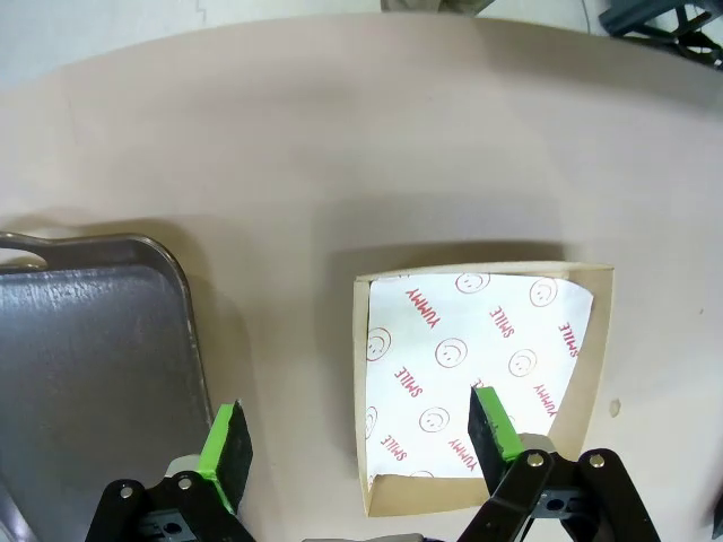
Along the camera's viewing axis, the empty paper-lined box located at (480, 374) is 21.7 cm out.
Along the camera's viewing axis, the surface at (206, 87) is 18.0 cm out.
Along the camera's viewing axis, the surface at (647, 443) is 24.2 cm out.
Along the camera's viewing axis, the surface at (223, 303) is 20.4 cm out.
